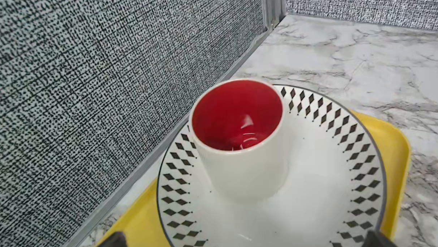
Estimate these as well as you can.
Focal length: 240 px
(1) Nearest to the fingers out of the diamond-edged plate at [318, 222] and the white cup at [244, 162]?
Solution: The white cup
